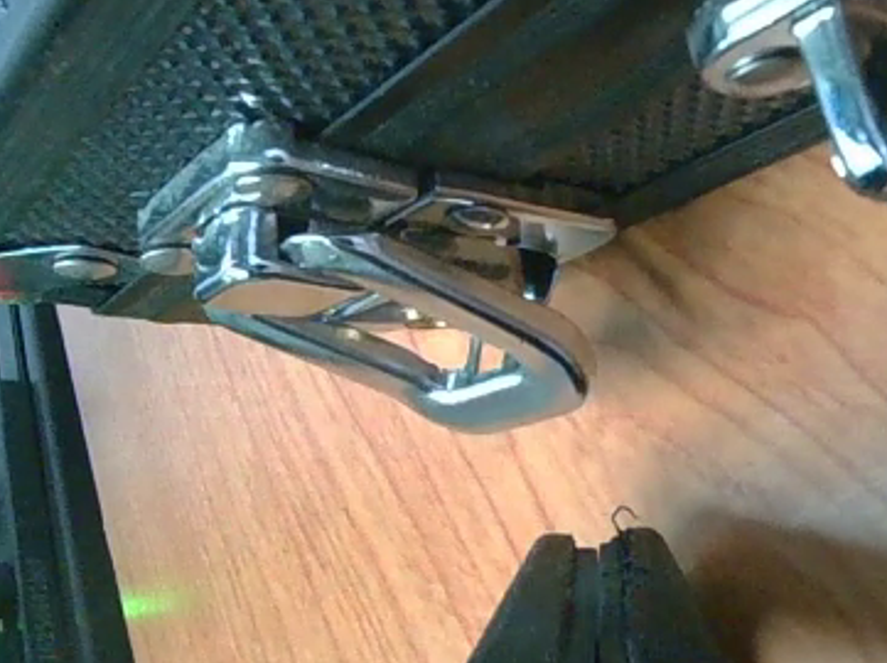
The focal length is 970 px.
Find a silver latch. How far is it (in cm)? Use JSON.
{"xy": [315, 251], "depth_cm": 7.7}
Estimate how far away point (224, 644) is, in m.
0.17
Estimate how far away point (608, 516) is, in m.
0.10
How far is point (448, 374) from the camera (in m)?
0.10
